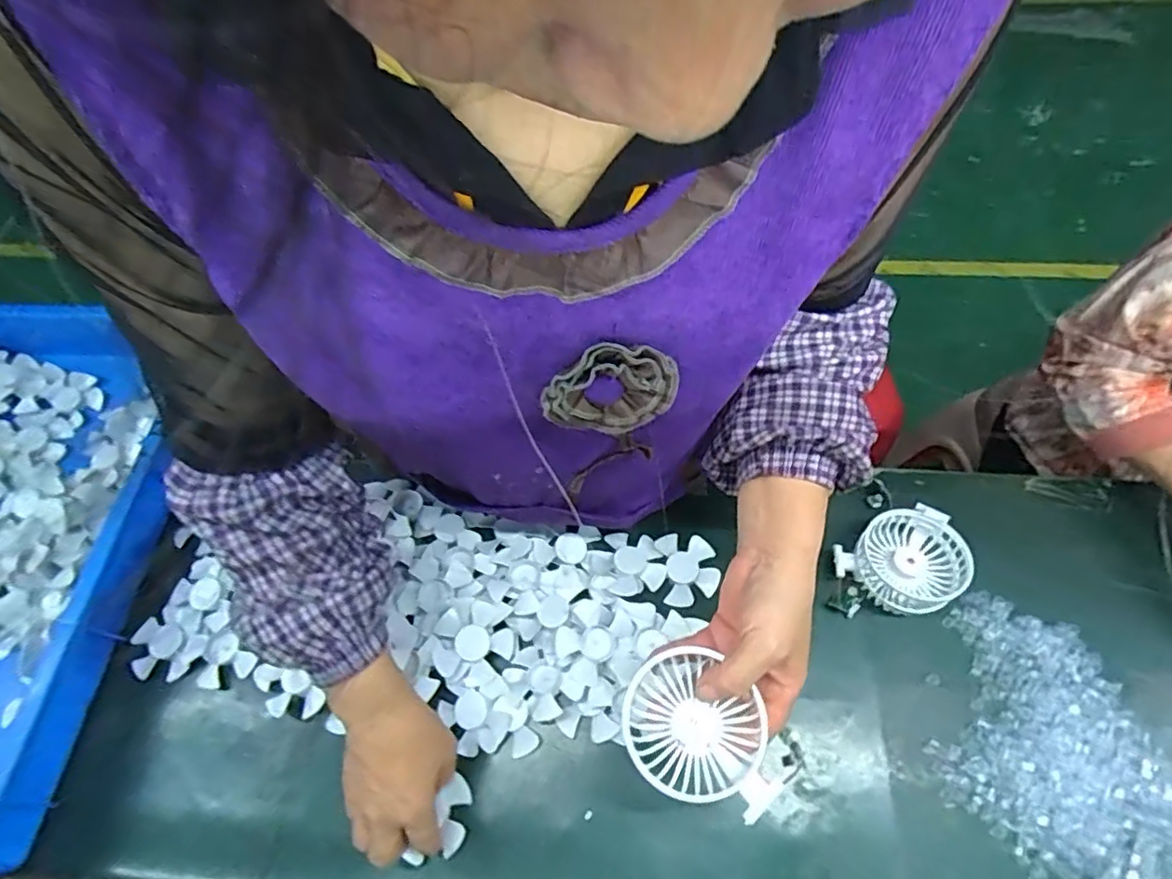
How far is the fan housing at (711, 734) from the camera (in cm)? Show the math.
Opposite edges: (635, 672), (772, 803)
Physical size: about 12.3 cm
Size in pixels = sqrt((772 - 635)^2 + (803 - 672)^2) = 190 px
Focal length: about 600 px
Distance = focal length * physical size / size in pixels = 600 * 12.3 / 190 = 38.8 cm
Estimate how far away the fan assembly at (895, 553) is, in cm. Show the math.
Opposite edges: (832, 559), (974, 559)
Physical size: about 13.2 cm
Size in pixels = 974 - 832 = 142 px
Distance = focal length * physical size / size in pixels = 600 * 13.2 / 142 = 55.8 cm
